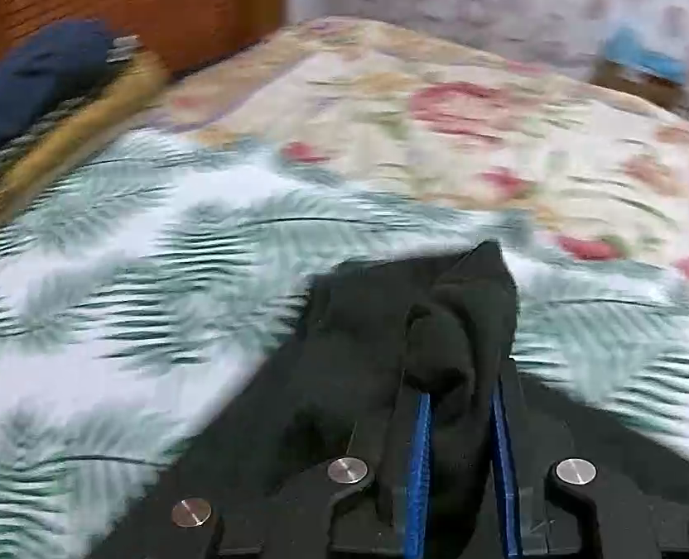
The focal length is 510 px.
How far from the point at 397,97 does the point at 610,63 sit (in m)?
0.94

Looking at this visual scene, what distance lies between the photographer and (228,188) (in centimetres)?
44.6

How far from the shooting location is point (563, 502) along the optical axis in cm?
6.5

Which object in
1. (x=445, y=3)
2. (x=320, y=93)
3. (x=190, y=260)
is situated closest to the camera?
(x=190, y=260)

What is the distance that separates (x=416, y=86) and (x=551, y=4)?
907 mm

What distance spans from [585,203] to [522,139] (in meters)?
0.23

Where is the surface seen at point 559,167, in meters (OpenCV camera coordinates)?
(0.421, -0.223, 0.959)

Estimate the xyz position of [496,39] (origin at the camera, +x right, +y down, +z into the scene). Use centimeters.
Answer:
(55.9, -93.5, 181.6)

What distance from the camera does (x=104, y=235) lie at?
1.306ft

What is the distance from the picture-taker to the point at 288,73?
1.18 metres

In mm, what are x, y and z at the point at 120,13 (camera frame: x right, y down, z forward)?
(-514, -554, 960)

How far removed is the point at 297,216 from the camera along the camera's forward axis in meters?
0.42

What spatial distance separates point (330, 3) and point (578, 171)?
1.62m

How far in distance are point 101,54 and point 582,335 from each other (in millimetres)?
486

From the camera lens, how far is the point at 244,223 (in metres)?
0.41

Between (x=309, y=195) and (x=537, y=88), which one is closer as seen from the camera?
(x=309, y=195)

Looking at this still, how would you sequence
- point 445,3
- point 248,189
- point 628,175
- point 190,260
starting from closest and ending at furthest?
point 190,260
point 248,189
point 628,175
point 445,3

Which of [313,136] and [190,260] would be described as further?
[313,136]

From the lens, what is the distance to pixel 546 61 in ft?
5.79

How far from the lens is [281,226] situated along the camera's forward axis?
40.9 cm

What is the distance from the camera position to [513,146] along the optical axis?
1.00m

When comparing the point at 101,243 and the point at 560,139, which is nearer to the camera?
the point at 101,243

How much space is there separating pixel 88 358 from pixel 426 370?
0.926ft
